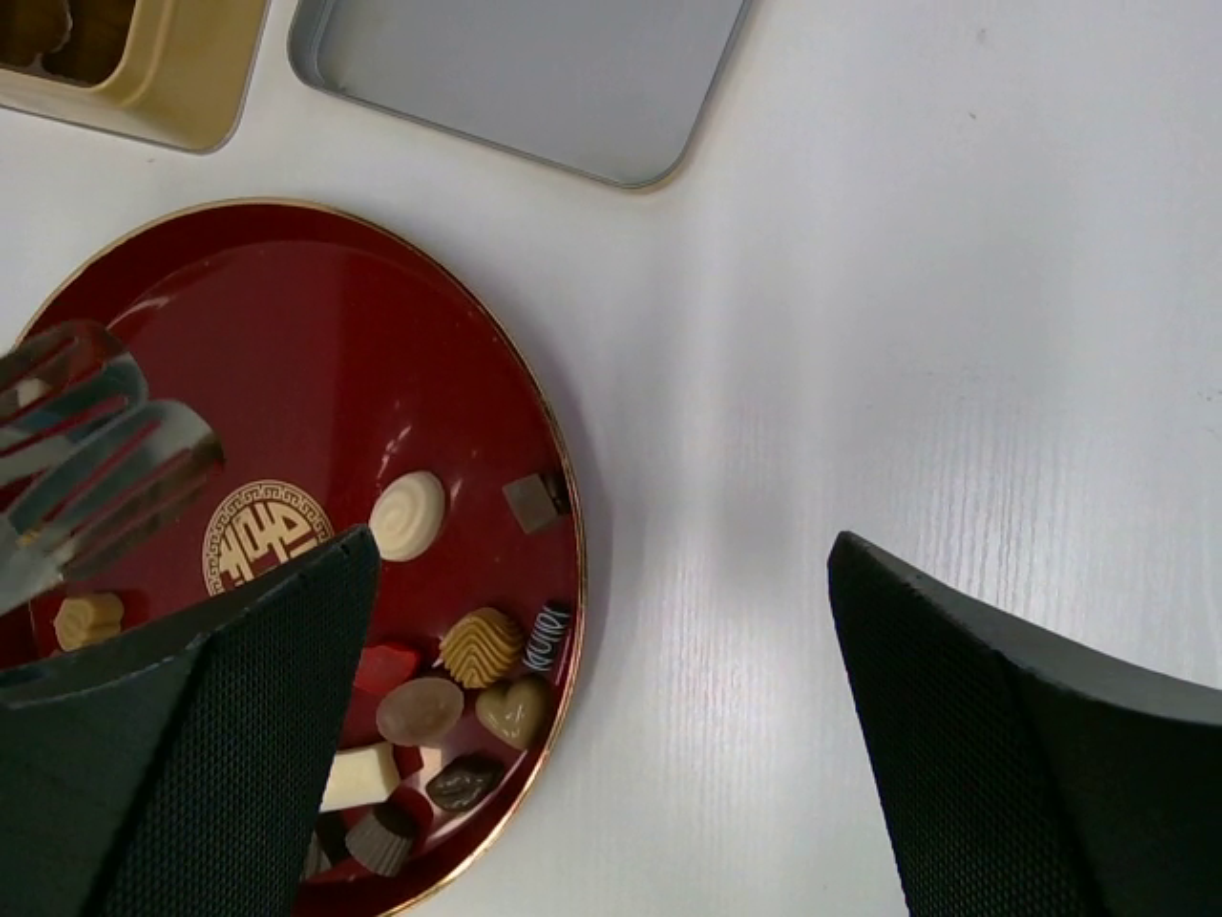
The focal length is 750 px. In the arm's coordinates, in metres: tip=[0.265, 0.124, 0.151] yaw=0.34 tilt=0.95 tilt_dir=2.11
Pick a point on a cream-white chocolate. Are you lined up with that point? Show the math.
Cream-white chocolate: at (409, 511)
Where the gripper would land if lowered vertically: (704, 521)
Error right in the image ≈ -0.113 m
Error up in the image ≈ 0.003 m
Image right, in the arm's axes = (cos(yaw), sin(yaw)) = (cos(0.34), sin(0.34)) = (0.943, 0.333)
Image up, in the arm's axes = (-sin(yaw), cos(yaw)) = (-0.333, 0.943)
Move = error right × image right + error up × image up = -0.113 × (0.943, 0.333) + 0.003 × (-0.333, 0.943) = (-0.108, -0.035) m
Target = tip + move = (0.265, 0.124) + (-0.108, -0.035) = (0.157, 0.089) m
Distance to move = √((-0.108)² + (-0.035)²) = 0.114 m
Lined up (within 0.02 m)? 0.114 ≥ 0.02, so no
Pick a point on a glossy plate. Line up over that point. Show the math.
Glossy plate: at (346, 367)
Where the gripper would land if lowered vertically: (704, 521)
Error right in the image ≈ -0.151 m
Error up in the image ≈ 0.063 m
Image right, in the arm's axes = (cos(yaw), sin(yaw)) = (cos(0.34), sin(0.34)) = (0.943, 0.333)
Image up, in the arm's axes = (-sin(yaw), cos(yaw)) = (-0.333, 0.943)
Move = error right × image right + error up × image up = -0.151 × (0.943, 0.333) + 0.063 × (-0.333, 0.943) = (-0.163, 0.009) m
Target = tip + move = (0.265, 0.124) + (-0.163, 0.009) = (0.102, 0.133) m
Distance to move = √((-0.163)² + 0.009²) = 0.163 m
Lined up before moving (within 0.02 m)? 0.163 ≥ 0.02, so no
